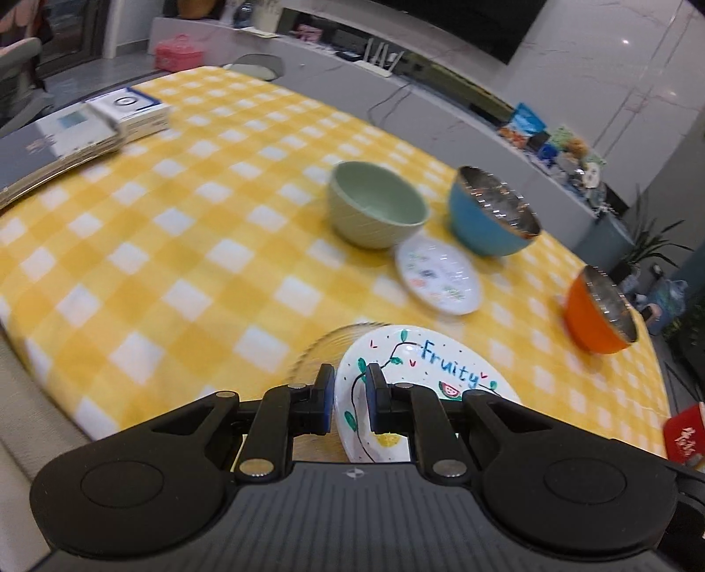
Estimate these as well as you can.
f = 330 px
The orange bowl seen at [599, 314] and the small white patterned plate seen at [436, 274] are 202 mm apart.
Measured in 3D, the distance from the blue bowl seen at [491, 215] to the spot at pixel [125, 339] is 334 mm.
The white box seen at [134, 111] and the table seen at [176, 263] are 219 mm apart.
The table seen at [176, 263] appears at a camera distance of 211 mm.
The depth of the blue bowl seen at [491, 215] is 311 mm.
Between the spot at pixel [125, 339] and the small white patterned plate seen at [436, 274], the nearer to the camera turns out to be the spot at pixel [125, 339].
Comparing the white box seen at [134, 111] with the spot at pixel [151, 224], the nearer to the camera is the spot at pixel [151, 224].
